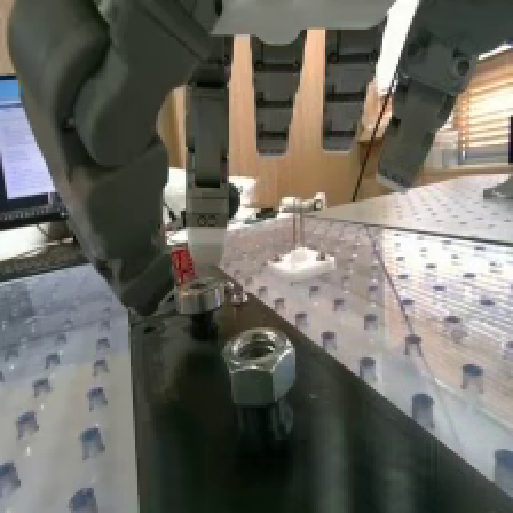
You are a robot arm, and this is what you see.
Prompt: Can you tell me whether the small white holder at (301, 264) or the nut at (259, 365) is closer to the camera?
Response: The nut

Prompt: Is the breadth of the nut at (259, 365) smaller than 4 cm? (yes/no)
Response: Yes

